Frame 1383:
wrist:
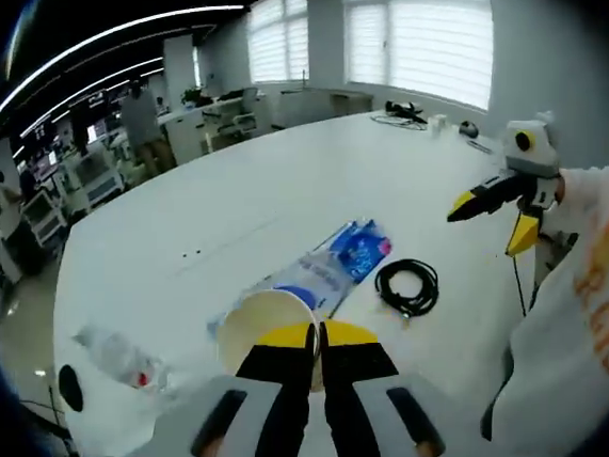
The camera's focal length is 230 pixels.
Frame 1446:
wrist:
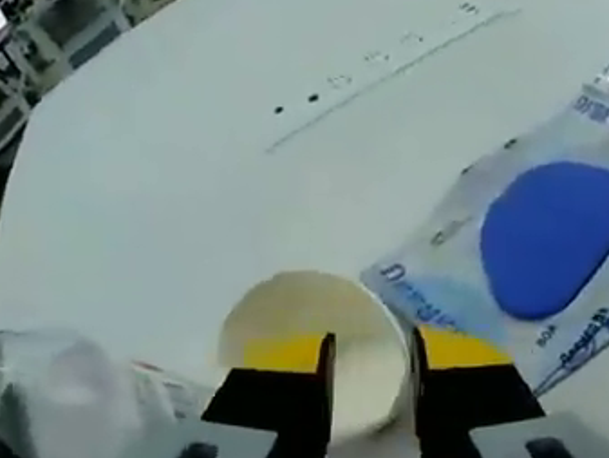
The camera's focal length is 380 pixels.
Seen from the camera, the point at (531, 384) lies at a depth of 15.2 cm.
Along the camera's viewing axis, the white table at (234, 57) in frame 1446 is 43.3 cm out.
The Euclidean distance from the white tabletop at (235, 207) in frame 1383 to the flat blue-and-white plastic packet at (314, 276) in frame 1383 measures 31.4 cm.
